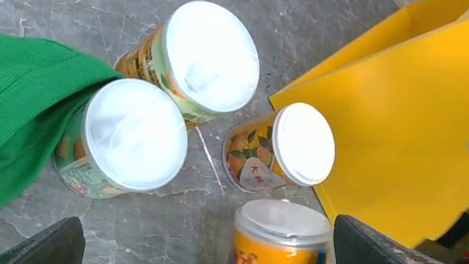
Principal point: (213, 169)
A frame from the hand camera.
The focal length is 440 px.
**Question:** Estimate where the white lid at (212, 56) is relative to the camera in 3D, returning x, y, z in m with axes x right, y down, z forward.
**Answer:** 0.000, -0.073, 0.286

